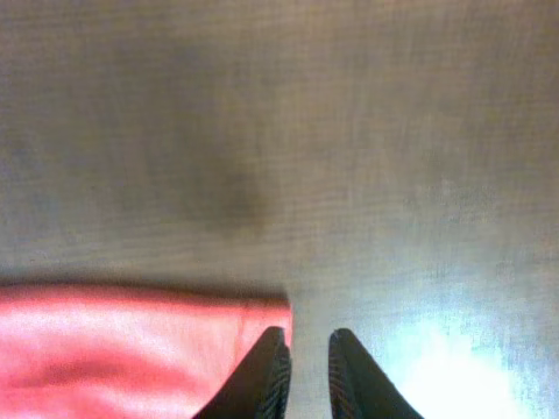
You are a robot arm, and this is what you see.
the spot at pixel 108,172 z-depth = 13.1 cm
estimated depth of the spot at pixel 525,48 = 12.5 cm
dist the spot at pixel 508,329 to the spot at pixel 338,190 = 8.4 cm
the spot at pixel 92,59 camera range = 12.8 cm
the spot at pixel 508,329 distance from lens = 13.6 cm
